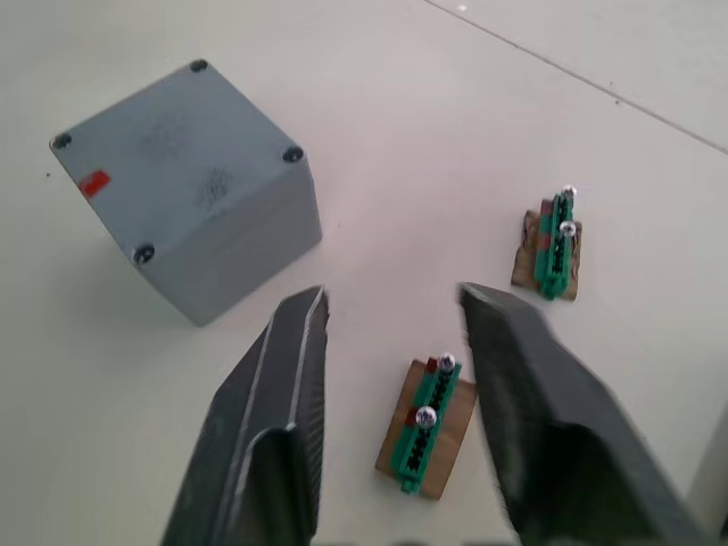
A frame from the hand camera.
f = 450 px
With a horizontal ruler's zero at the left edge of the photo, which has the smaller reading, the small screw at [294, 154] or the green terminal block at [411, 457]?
the small screw

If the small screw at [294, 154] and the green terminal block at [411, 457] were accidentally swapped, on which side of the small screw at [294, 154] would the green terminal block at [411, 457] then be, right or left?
left

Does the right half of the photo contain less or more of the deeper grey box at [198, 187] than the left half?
less

